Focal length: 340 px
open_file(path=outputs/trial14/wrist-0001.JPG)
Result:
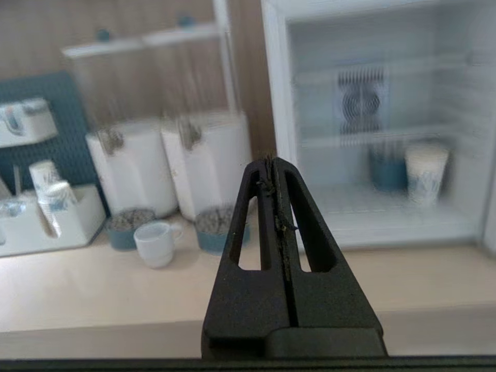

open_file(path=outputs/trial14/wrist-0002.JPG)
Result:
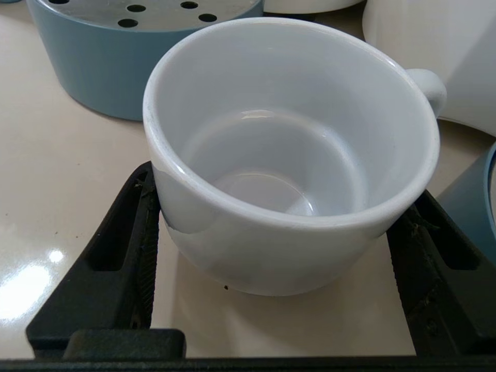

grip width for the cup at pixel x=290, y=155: 0.07 metres
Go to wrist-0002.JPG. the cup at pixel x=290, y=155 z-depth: 0.13 metres
